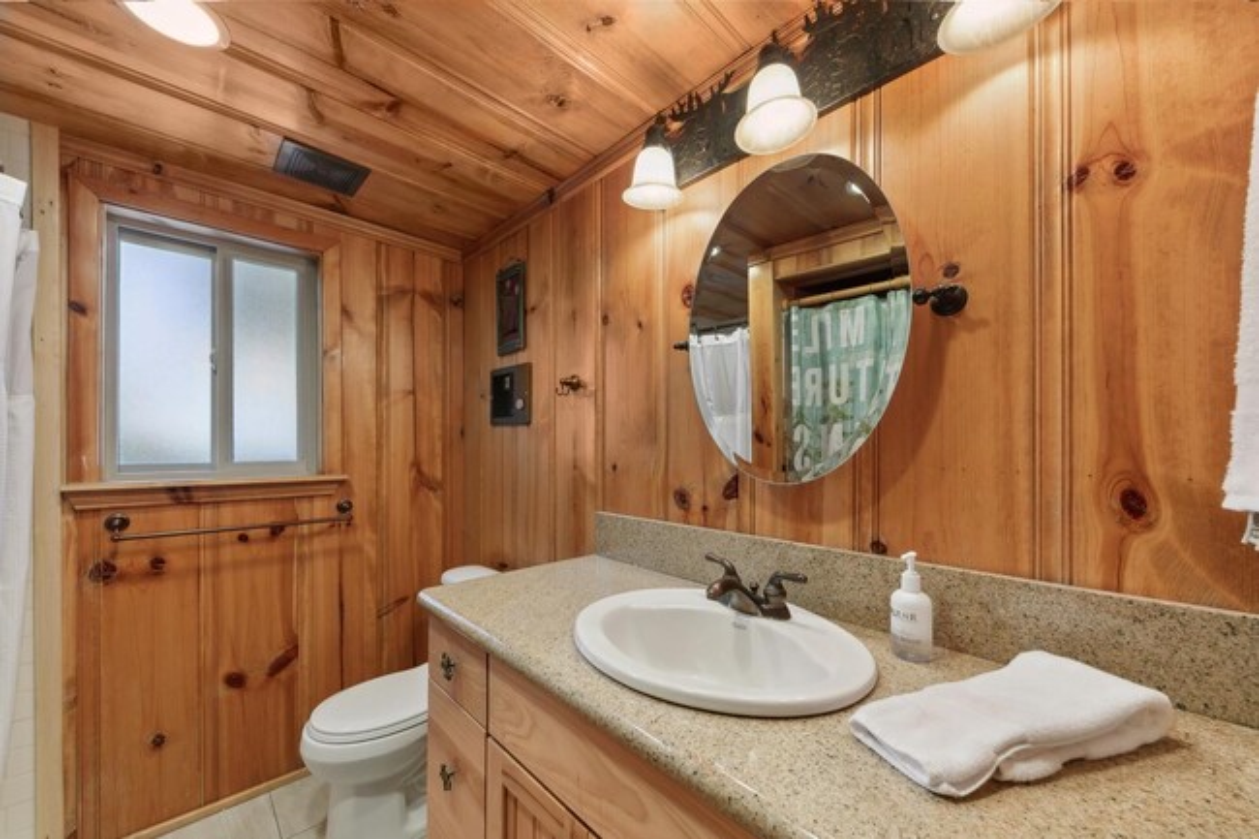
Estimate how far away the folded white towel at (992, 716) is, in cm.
52.3
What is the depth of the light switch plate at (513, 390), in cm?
194.0
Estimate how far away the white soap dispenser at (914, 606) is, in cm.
75.0
